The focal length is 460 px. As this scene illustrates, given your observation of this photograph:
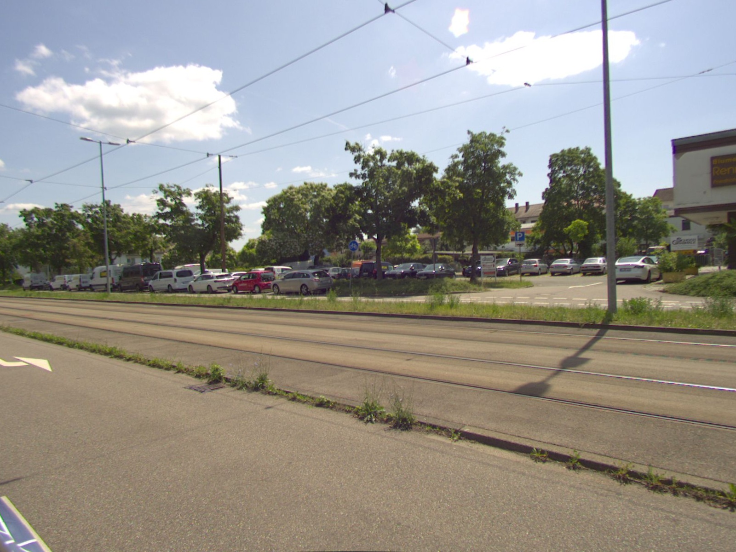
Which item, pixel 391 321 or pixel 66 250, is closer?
pixel 391 321

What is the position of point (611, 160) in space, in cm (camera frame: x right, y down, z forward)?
(545, -253, 1047)

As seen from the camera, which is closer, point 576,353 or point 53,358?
point 576,353

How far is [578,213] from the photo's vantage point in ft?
163

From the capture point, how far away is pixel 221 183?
38038mm

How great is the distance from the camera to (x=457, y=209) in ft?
95.2

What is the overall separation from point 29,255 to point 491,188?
69.7 metres

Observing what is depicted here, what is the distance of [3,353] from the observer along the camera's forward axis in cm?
955

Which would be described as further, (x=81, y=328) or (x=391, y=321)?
(x=81, y=328)

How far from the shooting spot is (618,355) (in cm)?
708

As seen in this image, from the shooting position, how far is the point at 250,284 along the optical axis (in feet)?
102

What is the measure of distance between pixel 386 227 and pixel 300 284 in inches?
241

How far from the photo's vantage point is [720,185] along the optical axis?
2223 centimetres

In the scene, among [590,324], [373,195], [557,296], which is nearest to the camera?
[590,324]

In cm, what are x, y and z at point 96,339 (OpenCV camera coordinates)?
(-666, 151, 1102)

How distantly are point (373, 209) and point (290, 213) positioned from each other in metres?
36.8

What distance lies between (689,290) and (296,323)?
14850 millimetres

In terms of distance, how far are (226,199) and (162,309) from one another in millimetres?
24760

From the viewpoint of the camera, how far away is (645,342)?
319 inches

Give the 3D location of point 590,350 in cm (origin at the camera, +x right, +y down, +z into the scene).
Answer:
(360, 117, 757)

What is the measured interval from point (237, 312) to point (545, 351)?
12302 mm

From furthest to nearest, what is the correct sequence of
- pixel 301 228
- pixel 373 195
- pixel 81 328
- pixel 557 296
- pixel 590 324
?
pixel 301 228 → pixel 373 195 → pixel 557 296 → pixel 81 328 → pixel 590 324

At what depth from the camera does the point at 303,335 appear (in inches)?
408
